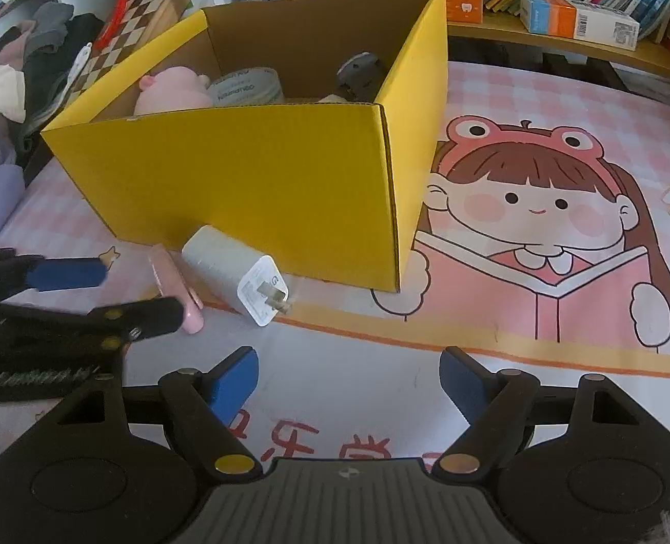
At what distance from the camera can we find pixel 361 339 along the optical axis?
0.201m

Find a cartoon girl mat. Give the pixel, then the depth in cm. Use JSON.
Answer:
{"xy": [538, 228], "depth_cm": 22.2}

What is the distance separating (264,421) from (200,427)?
0.127 meters

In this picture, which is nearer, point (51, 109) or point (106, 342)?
point (106, 342)

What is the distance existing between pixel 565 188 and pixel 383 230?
0.165 metres

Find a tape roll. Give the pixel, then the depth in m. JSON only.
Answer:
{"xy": [247, 87], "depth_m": 0.341}

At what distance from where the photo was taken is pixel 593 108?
0.960 ft

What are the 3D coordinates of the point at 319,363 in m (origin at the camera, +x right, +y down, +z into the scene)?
(-0.008, 0.048, 0.198)

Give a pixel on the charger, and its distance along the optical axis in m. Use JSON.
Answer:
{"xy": [236, 279], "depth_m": 0.185}

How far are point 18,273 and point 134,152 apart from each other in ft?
0.328

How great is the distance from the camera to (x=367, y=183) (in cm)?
15.1

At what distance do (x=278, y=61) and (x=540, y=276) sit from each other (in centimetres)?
30.2

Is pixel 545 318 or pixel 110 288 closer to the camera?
pixel 545 318

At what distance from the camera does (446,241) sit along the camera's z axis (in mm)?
230

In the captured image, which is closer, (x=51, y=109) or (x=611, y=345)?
(x=611, y=345)

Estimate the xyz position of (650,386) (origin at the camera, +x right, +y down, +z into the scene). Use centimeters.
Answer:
(17.0, 6.4, 14.8)

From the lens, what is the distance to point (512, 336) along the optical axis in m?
0.186

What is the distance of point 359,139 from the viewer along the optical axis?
0.437 ft

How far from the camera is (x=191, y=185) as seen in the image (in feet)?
0.614

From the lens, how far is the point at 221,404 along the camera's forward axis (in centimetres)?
9.9
